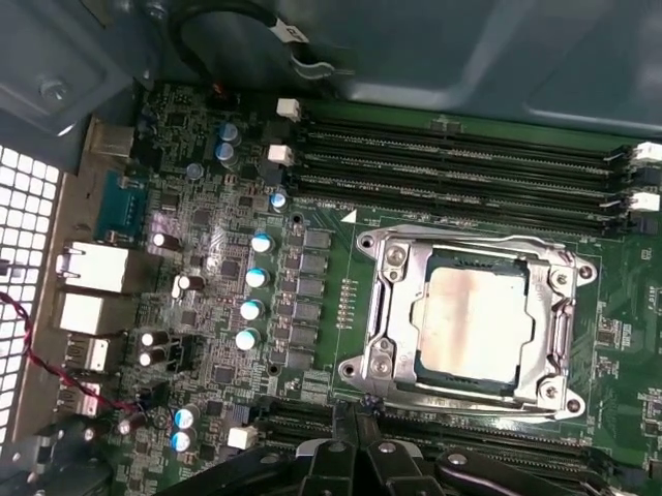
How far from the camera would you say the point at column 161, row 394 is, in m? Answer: 0.177
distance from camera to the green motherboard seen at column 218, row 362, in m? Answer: 0.180
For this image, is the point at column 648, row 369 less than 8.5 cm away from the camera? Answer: nope
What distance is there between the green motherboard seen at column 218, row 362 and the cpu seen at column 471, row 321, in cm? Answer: 10.9
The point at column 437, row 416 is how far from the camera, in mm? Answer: 172
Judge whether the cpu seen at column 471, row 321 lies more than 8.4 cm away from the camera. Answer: yep
